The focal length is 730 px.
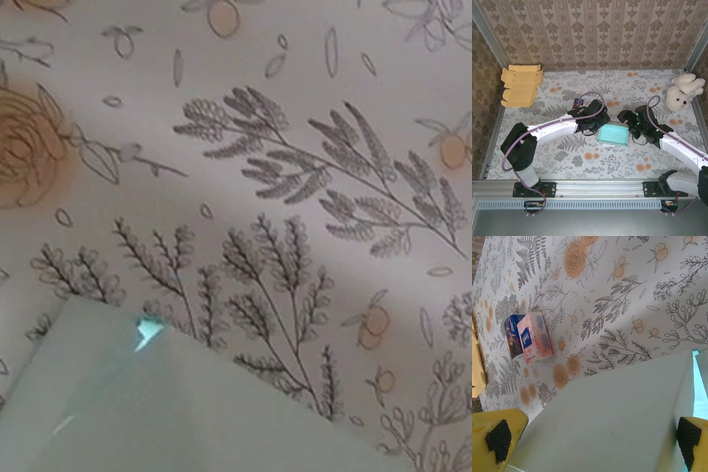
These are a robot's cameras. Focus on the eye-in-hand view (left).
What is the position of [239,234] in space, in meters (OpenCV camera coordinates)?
(0.001, 0.000, 0.196)

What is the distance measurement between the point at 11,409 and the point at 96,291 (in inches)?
1.33

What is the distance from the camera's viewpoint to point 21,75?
0.542ft

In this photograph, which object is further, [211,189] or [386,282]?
[386,282]

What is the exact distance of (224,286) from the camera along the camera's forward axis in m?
0.195

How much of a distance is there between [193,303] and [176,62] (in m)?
0.060

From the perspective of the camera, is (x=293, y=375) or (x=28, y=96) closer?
(x=28, y=96)

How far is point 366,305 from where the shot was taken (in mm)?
220

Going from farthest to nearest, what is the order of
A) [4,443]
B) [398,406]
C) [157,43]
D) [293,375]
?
[398,406], [293,375], [157,43], [4,443]

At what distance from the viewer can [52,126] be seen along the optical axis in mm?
169

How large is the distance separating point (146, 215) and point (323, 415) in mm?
83

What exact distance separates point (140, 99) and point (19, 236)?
0.144 ft

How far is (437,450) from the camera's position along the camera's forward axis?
241 mm

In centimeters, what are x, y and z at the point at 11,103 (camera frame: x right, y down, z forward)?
(-4.9, -2.9, 16.5)

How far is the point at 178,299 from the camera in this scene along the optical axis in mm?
188

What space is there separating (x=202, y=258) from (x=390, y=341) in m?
0.073

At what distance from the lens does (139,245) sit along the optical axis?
0.596ft

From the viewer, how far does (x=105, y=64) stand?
17.5 cm

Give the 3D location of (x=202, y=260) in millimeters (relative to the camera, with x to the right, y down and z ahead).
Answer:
(-9, 7, 191)

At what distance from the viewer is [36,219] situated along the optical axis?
16.9 cm

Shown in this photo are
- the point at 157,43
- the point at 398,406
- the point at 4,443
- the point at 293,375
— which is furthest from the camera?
the point at 398,406

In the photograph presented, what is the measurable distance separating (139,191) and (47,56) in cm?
3.7

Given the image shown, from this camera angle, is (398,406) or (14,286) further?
(398,406)
